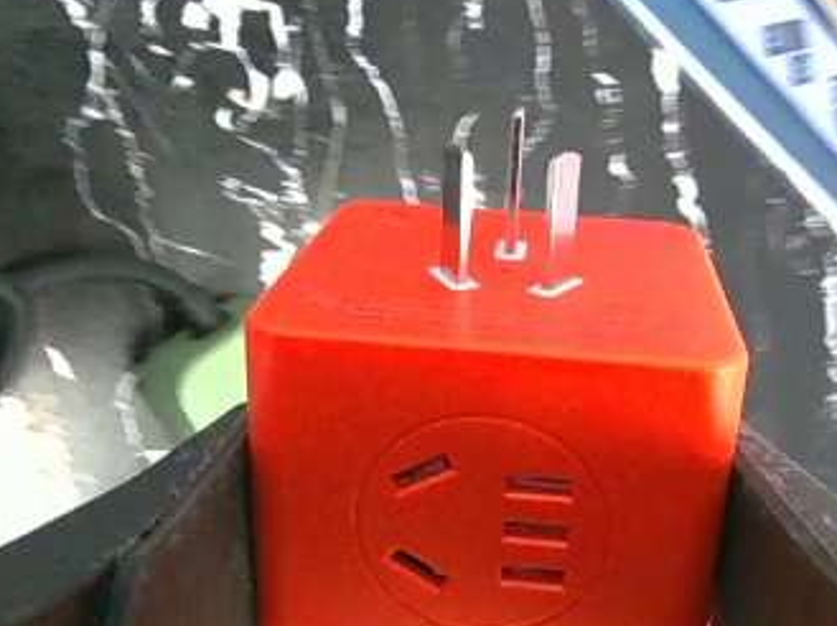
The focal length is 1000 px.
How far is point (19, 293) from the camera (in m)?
0.242
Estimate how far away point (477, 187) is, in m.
0.360
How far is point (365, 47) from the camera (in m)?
0.328
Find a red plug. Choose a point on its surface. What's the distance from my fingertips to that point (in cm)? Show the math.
Where the fingertips would meet: at (492, 428), depth ~ 14.9 cm
Red plug: at (497, 398), depth ~ 11.2 cm
Ahead = object depth - fingertip depth = 11.2 - 14.9 = -3.7 cm
Right of the fingertips ~ 0.1 cm
Down from the fingertips ~ -0.8 cm
Distance = sqrt(ahead**2 + right**2 + down**2) = sqrt((-3.7)**2 + 0.1**2 + (-0.8)**2) = 3.8 cm
